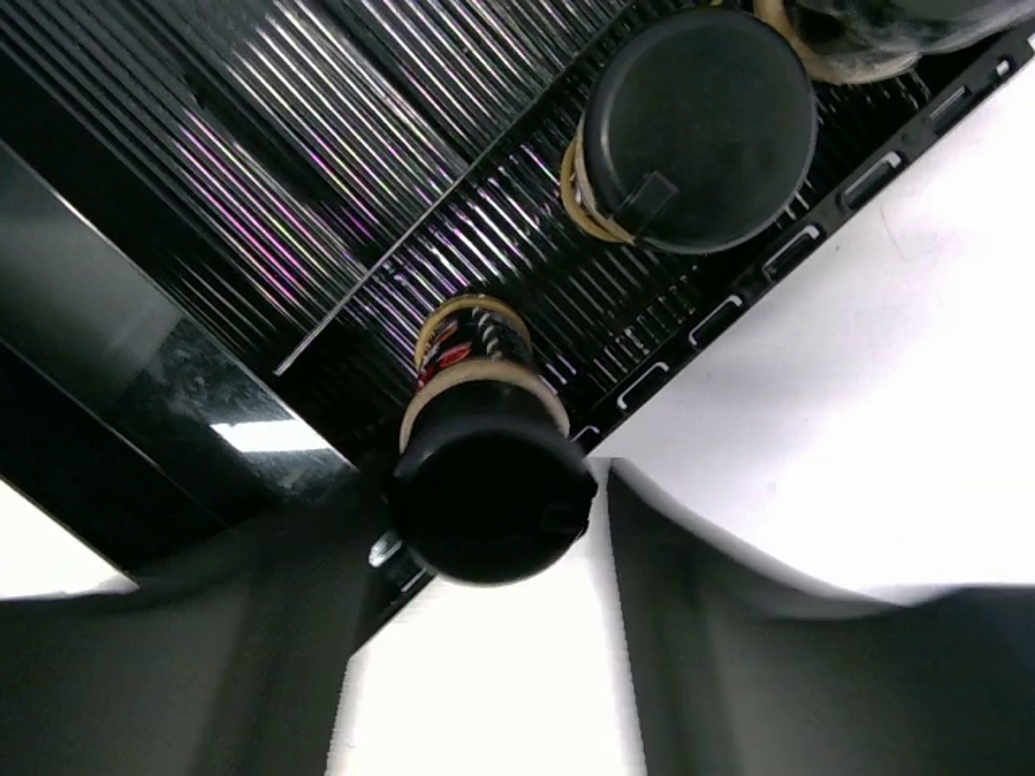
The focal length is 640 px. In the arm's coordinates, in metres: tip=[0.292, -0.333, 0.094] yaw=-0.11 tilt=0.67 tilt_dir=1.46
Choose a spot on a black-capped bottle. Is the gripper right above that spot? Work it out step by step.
Black-capped bottle: at (485, 477)
Where the gripper would land: (489, 467)
Gap right in the image ≈ 0.000 m
Gap up in the image ≈ 0.006 m
Image right, in the arm's axes = (cos(yaw), sin(yaw)) = (cos(-0.11), sin(-0.11)) = (0.994, -0.110)
Image up, in the arm's axes = (-sin(yaw), cos(yaw)) = (0.110, 0.994)
Move = gap right × image right + gap up × image up = 0.000 × (0.994, -0.110) + 0.006 × (0.110, 0.994) = (0.001, 0.006) m
Goal = tip + move = (0.292, -0.333) + (0.001, 0.006) = (0.293, -0.327) m
Length of the move = √(0.001² + 0.006²) = 0.006 m
Lined up (within 0.02 m)? 0.006 < 0.02, so yes
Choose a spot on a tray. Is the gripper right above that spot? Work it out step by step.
Tray: at (243, 194)
Where the gripper would land: (489, 467)
Gap right in the image ≈ -0.086 m
Gap up in the image ≈ 0.069 m
Image right, in the arm's axes = (cos(yaw), sin(yaw)) = (cos(-0.11), sin(-0.11)) = (0.994, -0.110)
Image up, in the arm's axes = (-sin(yaw), cos(yaw)) = (0.110, 0.994)
Move = gap right × image right + gap up × image up = -0.086 × (0.994, -0.110) + 0.069 × (0.110, 0.994) = (-0.078, 0.078) m
Goal = tip + move = (0.292, -0.333) + (-0.078, 0.078) = (0.214, -0.255) m
Length of the move = √((-0.078)² + 0.078²) = 0.110 m
Lined up (within 0.02 m)? 0.110 ≥ 0.02, so no
